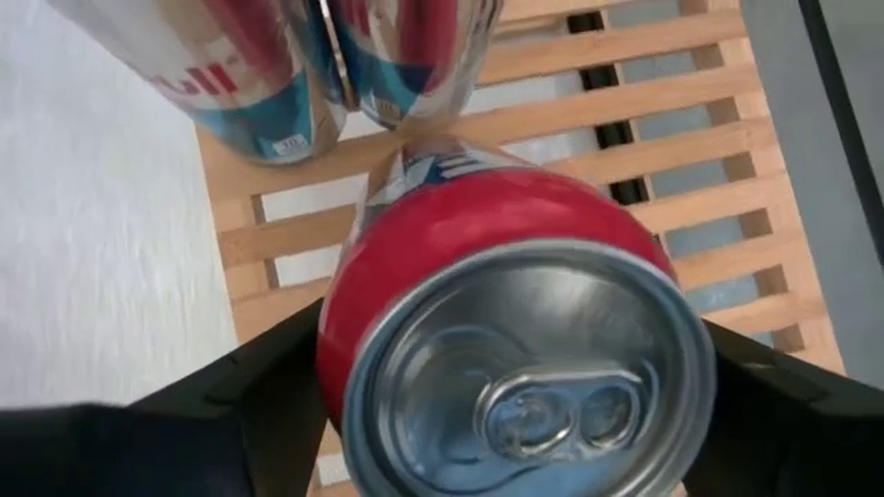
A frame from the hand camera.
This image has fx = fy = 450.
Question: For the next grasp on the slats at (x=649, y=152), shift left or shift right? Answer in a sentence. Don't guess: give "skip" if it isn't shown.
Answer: For the slats at (x=649, y=152), it's right.

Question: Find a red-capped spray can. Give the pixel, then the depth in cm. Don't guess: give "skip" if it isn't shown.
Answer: skip

